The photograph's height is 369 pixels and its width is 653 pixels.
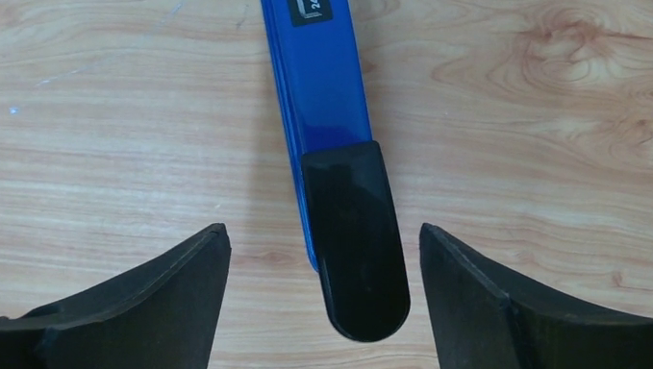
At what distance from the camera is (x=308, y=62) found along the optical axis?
125 millimetres

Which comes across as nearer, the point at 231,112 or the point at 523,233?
the point at 231,112

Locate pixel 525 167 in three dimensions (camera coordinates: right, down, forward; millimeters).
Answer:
(93, -8, 193)

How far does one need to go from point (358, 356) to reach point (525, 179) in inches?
4.78

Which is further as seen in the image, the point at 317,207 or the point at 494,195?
the point at 494,195

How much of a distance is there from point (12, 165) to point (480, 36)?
0.684 feet

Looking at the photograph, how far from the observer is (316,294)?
20.2 centimetres

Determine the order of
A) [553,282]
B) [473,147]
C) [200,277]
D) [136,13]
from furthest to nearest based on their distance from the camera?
[553,282] > [473,147] > [136,13] > [200,277]

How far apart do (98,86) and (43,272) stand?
0.091 m

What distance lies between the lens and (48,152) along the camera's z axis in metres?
0.175

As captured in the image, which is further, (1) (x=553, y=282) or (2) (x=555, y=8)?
(1) (x=553, y=282)

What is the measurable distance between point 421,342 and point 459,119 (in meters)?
0.116

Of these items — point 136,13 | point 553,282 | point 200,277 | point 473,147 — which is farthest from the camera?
point 553,282

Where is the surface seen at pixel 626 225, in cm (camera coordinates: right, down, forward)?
(15.0, 2.0, 20.5)

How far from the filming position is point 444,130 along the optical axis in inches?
7.30

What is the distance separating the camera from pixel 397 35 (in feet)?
0.568

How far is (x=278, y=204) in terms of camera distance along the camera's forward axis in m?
0.188

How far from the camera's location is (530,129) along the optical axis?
0.188 meters

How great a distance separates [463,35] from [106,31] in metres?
0.147

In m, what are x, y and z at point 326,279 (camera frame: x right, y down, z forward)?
(0.000, 0.029, 0.127)

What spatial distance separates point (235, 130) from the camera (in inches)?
7.02

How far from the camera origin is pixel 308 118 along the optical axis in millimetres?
127

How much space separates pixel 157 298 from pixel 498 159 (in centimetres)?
15.9
